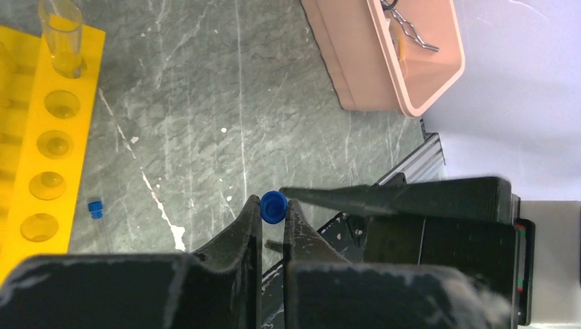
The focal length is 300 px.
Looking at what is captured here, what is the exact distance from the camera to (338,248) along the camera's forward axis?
546 millimetres

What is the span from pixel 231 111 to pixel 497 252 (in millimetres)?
346

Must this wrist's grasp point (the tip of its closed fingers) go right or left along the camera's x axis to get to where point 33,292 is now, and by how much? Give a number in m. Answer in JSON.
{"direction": "left", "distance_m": 0.022}

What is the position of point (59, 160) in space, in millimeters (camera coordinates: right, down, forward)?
(-178, -4, 226)

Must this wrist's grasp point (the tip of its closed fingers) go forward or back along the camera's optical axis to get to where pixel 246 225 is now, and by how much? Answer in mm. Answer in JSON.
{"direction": "back", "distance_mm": 49}

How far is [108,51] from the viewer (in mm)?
320

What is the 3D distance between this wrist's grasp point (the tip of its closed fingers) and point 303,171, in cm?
34.5

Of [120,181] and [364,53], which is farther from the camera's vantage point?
[364,53]

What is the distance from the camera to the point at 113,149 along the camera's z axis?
0.327 metres

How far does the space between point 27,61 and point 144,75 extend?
4.04 inches

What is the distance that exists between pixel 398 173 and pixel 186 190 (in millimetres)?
464

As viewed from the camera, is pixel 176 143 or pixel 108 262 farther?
pixel 176 143

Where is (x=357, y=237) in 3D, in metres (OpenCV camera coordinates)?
(0.130, 0.137, 0.568)

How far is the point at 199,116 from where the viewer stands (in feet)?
1.259

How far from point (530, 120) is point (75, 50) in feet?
2.485

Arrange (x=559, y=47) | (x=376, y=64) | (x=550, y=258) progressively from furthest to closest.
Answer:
(x=559, y=47) → (x=376, y=64) → (x=550, y=258)

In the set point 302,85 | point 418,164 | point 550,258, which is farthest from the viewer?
point 418,164

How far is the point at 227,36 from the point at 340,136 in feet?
0.852

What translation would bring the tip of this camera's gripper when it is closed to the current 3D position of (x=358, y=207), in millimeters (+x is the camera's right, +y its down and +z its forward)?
(46, 7, 24)

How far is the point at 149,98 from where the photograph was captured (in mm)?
347

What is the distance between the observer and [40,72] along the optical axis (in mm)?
218

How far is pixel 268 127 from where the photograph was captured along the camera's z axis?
45.0cm

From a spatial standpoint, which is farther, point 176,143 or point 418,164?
point 418,164

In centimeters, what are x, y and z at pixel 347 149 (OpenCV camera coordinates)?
(10.9, -3.1, 55.7)

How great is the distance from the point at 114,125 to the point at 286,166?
243 mm

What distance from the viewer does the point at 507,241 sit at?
13.9 cm

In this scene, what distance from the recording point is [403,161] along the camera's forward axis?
0.672 m
